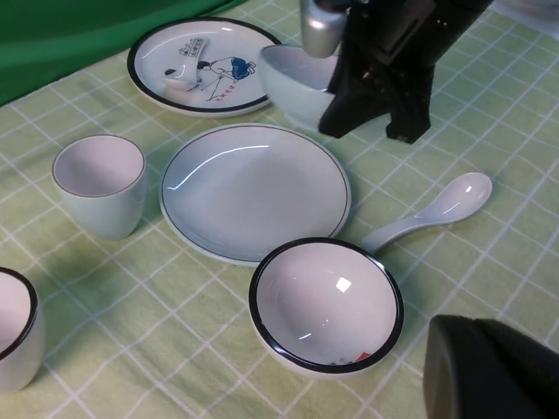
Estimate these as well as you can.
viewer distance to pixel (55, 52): 59 centimetres
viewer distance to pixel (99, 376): 38 centimetres
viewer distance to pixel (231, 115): 57 centimetres
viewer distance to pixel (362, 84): 36 centimetres
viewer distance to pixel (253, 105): 57 centimetres
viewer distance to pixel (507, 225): 51 centimetres
